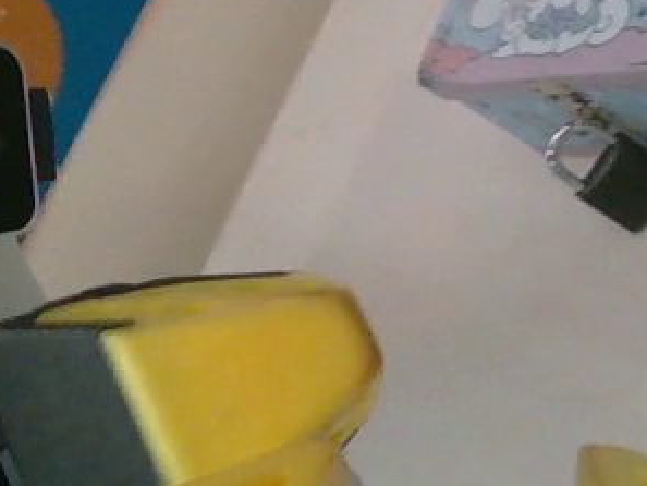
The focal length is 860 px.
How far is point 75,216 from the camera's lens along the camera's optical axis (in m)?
0.77

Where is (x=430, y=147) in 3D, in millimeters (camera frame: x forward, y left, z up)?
(510, -64, 58)

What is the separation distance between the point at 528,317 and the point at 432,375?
6.6 centimetres

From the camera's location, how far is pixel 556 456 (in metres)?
0.33

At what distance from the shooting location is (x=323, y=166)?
632mm

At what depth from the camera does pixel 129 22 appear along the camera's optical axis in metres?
0.77

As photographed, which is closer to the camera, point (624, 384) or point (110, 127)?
point (624, 384)

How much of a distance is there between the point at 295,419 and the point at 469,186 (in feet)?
1.09

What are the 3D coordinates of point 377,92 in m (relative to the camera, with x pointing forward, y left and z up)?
(0.604, -0.039, 0.107)

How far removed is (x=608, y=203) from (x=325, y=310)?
0.710ft

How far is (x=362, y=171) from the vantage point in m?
0.57

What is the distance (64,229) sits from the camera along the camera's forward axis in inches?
30.40

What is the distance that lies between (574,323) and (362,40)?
0.38 m

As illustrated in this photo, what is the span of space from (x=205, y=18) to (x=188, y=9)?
0.02m

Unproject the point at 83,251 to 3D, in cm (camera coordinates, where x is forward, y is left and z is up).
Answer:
(78.0, 20.4, -0.6)

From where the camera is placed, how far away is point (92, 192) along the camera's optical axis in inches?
30.54

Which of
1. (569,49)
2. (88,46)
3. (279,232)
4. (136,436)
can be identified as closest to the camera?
(136,436)

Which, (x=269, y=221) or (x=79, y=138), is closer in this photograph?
(x=269, y=221)

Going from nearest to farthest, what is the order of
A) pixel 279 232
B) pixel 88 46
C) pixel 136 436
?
1. pixel 136 436
2. pixel 279 232
3. pixel 88 46

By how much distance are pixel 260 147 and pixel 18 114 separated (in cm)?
63.3

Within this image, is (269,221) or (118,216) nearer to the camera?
(269,221)

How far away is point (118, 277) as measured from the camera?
31.34 inches

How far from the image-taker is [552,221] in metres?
0.39
